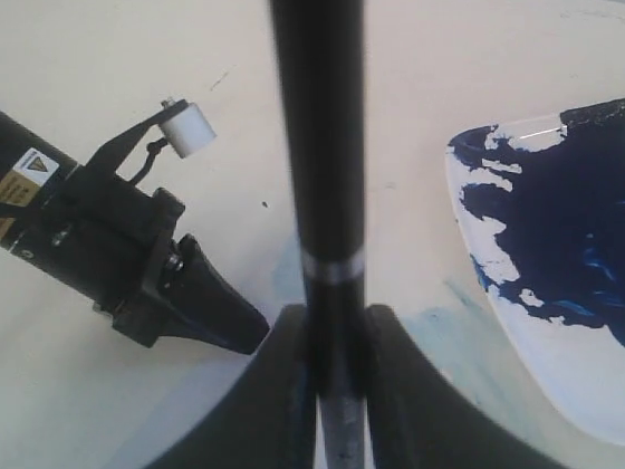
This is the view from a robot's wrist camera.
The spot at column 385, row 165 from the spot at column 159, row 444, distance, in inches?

9.9 in

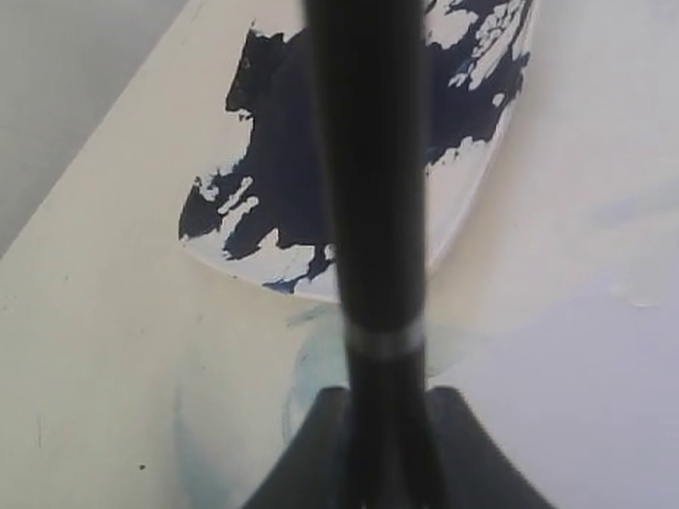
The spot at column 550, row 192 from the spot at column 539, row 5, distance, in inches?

3.2 in

